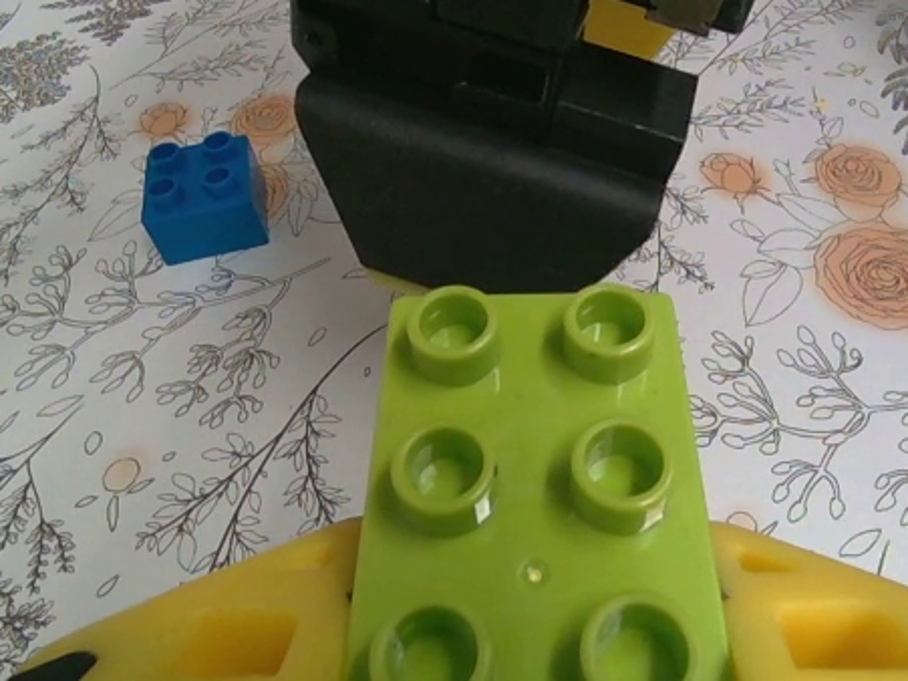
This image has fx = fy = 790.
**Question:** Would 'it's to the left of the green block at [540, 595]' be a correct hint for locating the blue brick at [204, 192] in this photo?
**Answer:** yes

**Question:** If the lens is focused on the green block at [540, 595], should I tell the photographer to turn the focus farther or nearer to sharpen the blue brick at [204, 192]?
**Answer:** farther

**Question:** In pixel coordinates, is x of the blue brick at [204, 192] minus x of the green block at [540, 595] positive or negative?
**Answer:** negative

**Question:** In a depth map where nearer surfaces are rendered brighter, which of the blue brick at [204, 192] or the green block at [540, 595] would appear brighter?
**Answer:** the green block

